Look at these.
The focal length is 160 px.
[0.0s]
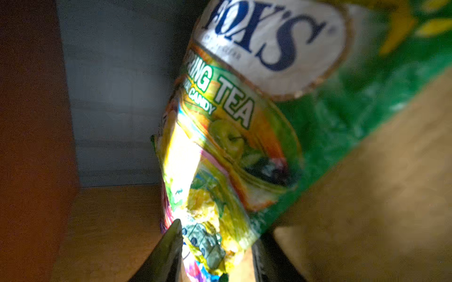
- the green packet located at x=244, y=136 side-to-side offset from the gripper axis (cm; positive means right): +1.3
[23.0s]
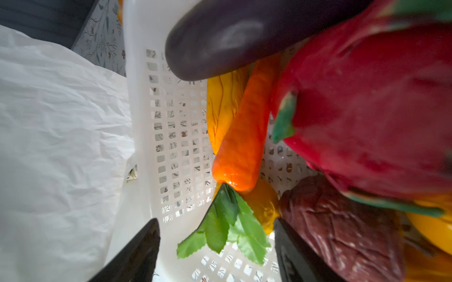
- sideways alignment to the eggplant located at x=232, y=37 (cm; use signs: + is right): +1.1
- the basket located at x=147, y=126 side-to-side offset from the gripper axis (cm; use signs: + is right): -6.5
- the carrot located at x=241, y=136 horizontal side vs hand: right
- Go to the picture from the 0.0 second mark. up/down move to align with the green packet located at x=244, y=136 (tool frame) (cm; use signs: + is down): -5.7
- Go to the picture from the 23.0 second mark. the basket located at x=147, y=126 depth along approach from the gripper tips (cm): 7.7
